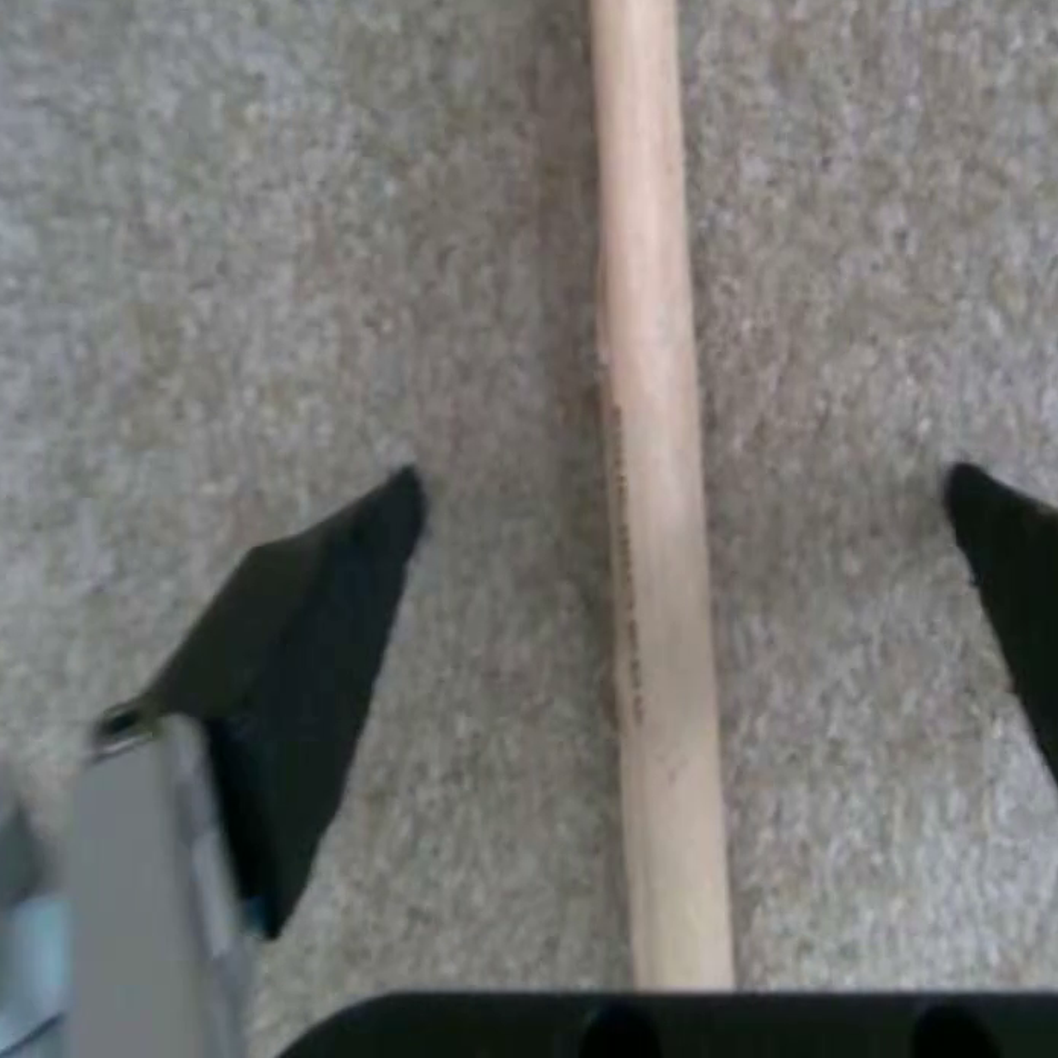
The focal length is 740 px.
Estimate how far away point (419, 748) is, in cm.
12.3
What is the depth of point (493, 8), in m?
0.111
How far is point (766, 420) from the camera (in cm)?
11.9
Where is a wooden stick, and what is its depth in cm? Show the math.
Pixel: (650, 495)
Endpoints: (609, 478), (701, 473)
Size in pixels = √((701 − 609)² + (478 − 473)²) = 92 px
Real size ≈ 1.4 cm
Distance from the camera = focal length × real size ÷ size in pixels = 740 × 1.4 ÷ 92 = 11.3 cm
